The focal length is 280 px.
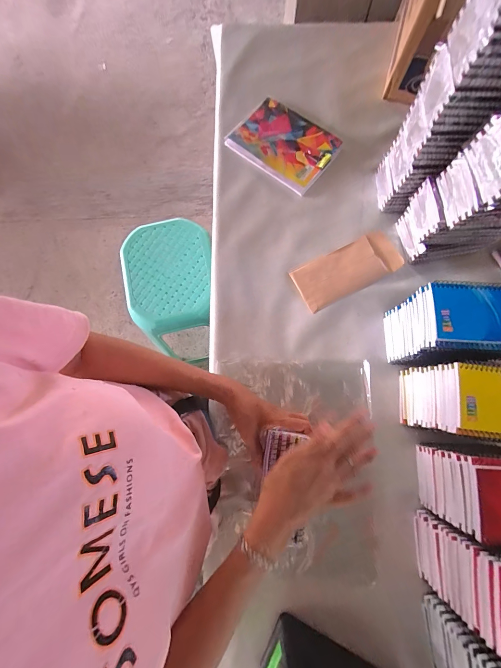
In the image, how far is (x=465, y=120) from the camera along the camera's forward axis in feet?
1.208

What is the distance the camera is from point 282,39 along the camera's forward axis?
597mm

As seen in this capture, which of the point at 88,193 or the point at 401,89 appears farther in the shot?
the point at 88,193

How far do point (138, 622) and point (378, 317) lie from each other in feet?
1.615

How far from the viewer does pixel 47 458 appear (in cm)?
17.8

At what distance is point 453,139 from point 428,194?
0.238 ft

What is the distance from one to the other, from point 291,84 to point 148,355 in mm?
633

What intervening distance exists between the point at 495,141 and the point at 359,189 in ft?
0.767

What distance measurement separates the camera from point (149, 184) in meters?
1.416

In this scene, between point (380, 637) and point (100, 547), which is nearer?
point (100, 547)

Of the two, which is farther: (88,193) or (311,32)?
(88,193)

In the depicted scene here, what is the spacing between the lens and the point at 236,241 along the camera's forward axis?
52.6cm

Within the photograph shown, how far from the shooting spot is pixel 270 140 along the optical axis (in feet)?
1.852

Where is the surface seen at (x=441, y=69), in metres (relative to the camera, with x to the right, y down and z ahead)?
(0.242, -0.336, 0.360)

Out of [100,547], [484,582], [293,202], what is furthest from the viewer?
[293,202]

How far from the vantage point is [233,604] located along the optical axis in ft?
0.918

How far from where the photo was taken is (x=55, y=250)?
4.604 feet

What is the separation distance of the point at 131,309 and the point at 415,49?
31.89 inches

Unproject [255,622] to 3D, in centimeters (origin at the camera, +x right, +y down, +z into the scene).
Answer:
(0.7, 43.2, 42.5)

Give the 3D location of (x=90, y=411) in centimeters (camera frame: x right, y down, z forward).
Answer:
(-12.4, 6.0, 22.0)

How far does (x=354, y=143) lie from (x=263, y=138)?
0.601ft

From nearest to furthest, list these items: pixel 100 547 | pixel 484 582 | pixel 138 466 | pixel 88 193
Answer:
pixel 100 547
pixel 138 466
pixel 484 582
pixel 88 193

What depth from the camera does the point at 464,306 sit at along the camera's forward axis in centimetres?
37.7
